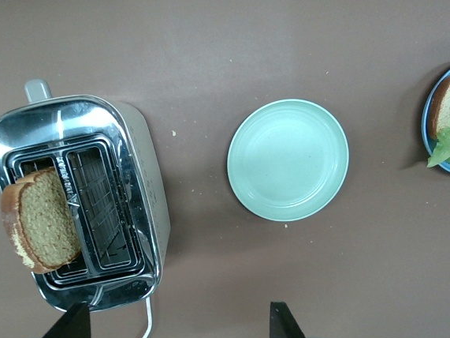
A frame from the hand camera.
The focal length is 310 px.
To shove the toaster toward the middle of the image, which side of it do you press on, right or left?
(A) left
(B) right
(A)

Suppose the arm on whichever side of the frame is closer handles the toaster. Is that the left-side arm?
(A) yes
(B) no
(A)

